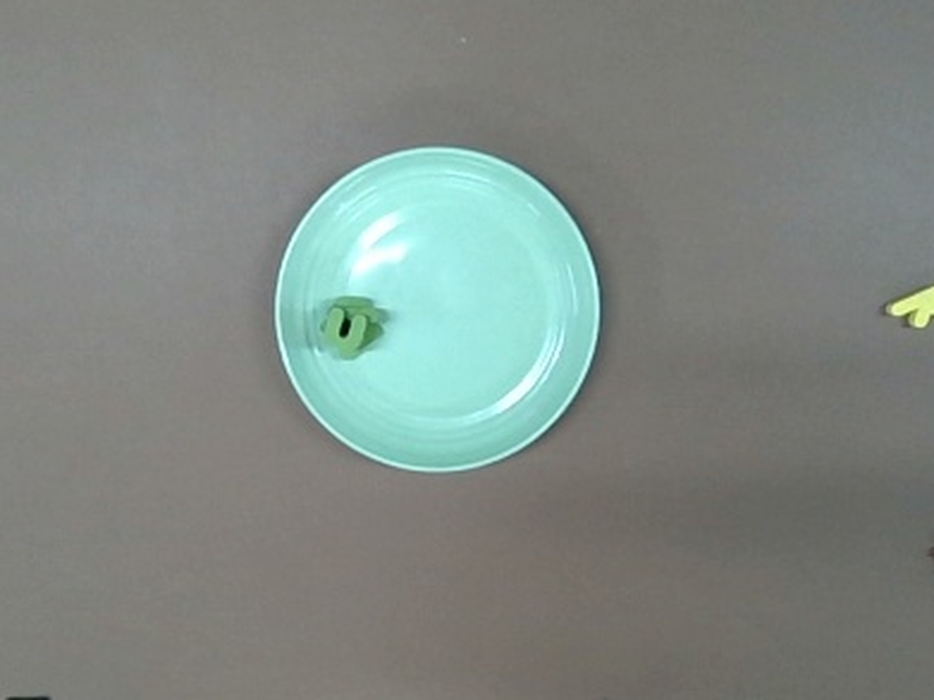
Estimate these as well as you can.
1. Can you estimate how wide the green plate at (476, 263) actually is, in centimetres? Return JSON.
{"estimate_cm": 19.9}
